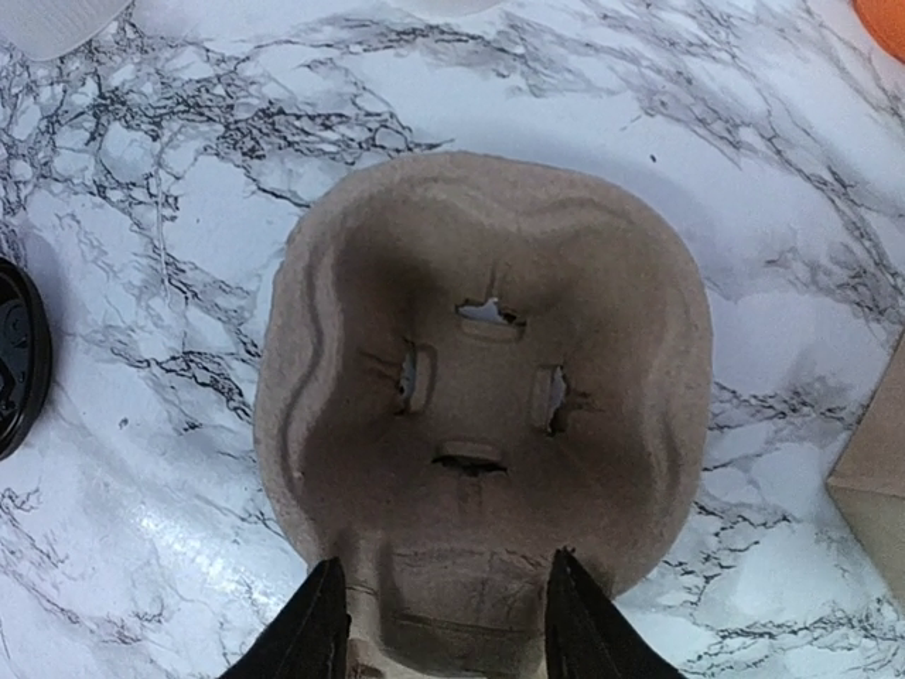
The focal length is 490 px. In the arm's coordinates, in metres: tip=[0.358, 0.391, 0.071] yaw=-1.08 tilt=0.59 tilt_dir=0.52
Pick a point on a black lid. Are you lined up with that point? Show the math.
Black lid: pixel (26, 352)
Spot straight below the gripper: (446, 583)
Offset right in the image ≈ -0.162 m
Offset up in the image ≈ 0.053 m
Image right, in the arm's axes = (cos(yaw), sin(yaw)) = (cos(-1.08), sin(-1.08)) = (0.471, -0.882)
Image up, in the arm's axes = (-sin(yaw), cos(yaw)) = (0.882, 0.471)
Move = offset right × image right + offset up × image up = -0.162 × (0.471, -0.882) + 0.053 × (0.882, 0.471) = (-0.030, 0.168) m
Target = tip + move = (0.358, 0.391) + (-0.030, 0.168) = (0.328, 0.559) m
Distance to move = √((-0.030)² + 0.168²) = 0.171 m
Lined up (within 0.02 m)? 0.171 ≥ 0.02, so no
